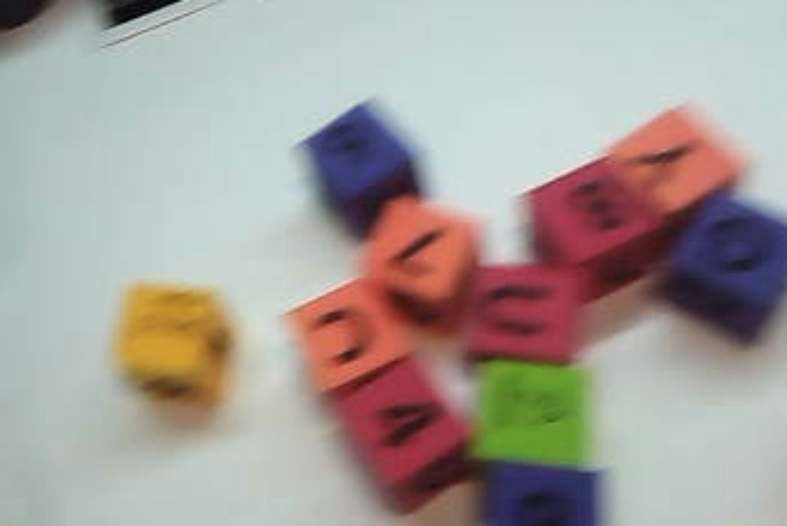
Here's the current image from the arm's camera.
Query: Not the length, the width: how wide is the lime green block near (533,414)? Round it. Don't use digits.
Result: five centimetres
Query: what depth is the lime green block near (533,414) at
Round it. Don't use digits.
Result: forty-nine centimetres
